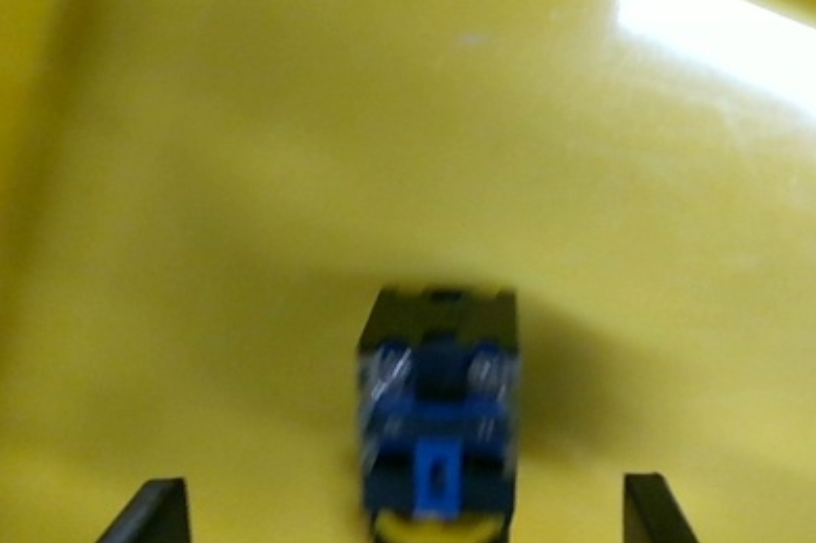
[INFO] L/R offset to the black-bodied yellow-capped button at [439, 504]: 0.7 cm to the right
